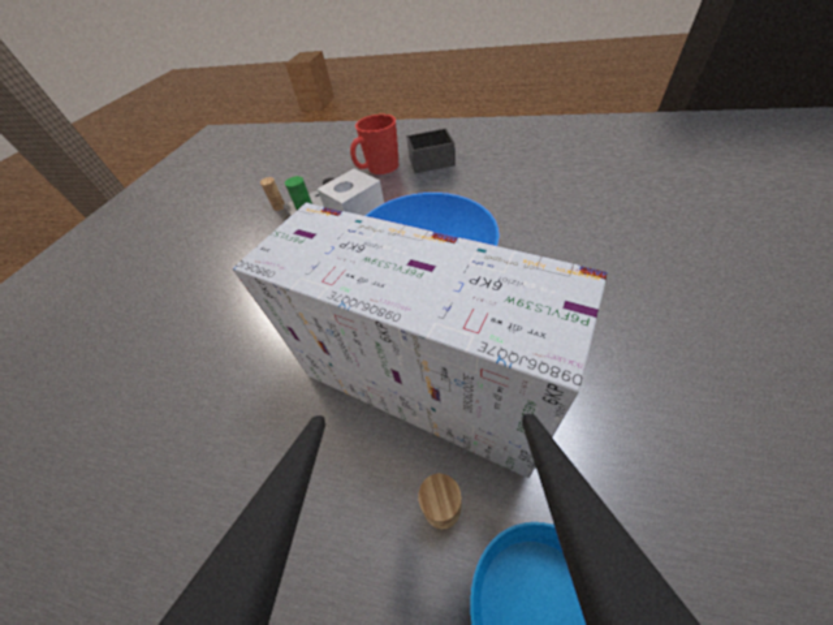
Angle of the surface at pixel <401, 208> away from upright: 25°
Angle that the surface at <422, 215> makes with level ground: 55°
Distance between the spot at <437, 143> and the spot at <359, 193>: 25 centimeters
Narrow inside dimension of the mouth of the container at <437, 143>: 6 centimeters
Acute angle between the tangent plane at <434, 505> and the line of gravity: 90°
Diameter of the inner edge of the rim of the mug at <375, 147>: 7 centimeters
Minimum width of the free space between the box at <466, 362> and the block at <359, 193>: 17 centimeters
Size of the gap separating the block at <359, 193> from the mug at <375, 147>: 6 centimeters
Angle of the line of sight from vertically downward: 40°
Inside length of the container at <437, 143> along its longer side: 7 centimeters
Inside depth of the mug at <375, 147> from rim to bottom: 8 centimeters
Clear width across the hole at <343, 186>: 3 centimeters
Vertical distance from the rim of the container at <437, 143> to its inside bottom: 4 centimeters
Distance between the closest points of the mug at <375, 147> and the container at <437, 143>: 2 centimeters
